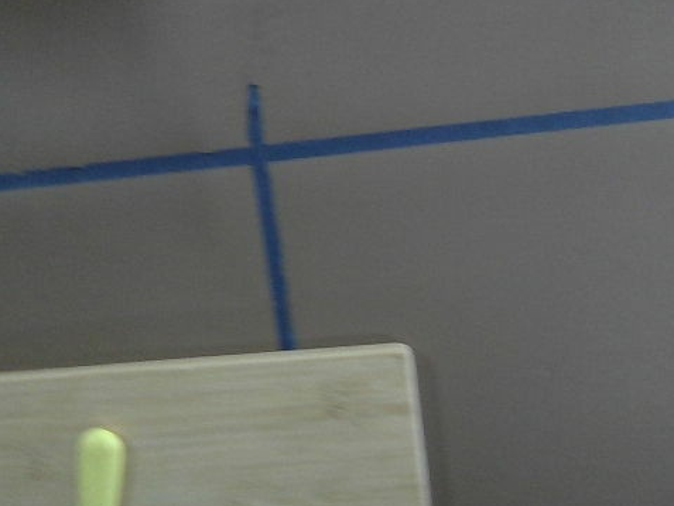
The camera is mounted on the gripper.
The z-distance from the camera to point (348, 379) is 350 millimetres.
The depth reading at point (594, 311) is 358 millimetres.
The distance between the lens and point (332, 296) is 364 millimetres.
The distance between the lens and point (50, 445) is 360 millimetres.
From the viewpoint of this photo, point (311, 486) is 353 millimetres away.
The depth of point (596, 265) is 356 millimetres.
